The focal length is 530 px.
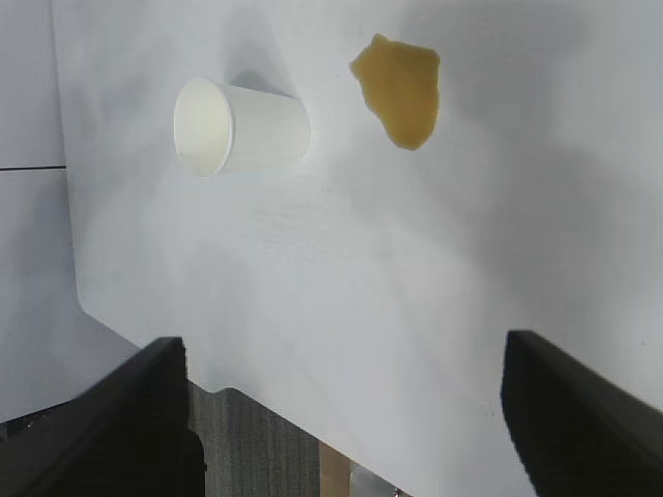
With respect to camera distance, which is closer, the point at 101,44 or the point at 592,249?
the point at 592,249

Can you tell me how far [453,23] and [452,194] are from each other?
0.330 ft

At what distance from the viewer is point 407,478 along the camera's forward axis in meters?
0.369

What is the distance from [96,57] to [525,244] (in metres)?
0.551

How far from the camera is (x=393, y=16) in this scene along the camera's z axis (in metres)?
0.344

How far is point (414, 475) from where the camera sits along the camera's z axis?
364mm

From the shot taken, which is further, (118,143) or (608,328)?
(118,143)

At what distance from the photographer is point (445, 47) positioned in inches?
12.60

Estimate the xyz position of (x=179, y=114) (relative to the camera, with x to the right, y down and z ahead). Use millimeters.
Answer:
(-105, -83, 361)

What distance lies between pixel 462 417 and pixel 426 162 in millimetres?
162

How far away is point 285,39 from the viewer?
412 millimetres

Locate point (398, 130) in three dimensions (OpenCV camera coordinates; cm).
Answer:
(4.1, -7.0, 34.9)

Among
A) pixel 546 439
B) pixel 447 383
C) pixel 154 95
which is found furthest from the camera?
pixel 154 95

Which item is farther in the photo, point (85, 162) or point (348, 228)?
point (85, 162)

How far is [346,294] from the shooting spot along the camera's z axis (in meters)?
0.393

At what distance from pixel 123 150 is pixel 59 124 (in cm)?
19.8

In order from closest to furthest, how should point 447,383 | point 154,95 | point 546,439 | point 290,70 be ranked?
1. point 546,439
2. point 447,383
3. point 290,70
4. point 154,95

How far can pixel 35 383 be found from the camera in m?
0.794

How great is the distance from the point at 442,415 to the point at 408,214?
132 millimetres

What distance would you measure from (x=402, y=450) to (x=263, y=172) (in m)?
0.240

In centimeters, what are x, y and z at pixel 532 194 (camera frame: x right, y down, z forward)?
(10.8, -2.4, 29.3)

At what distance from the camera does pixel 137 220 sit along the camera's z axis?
1.986ft

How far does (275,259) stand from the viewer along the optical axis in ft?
1.458
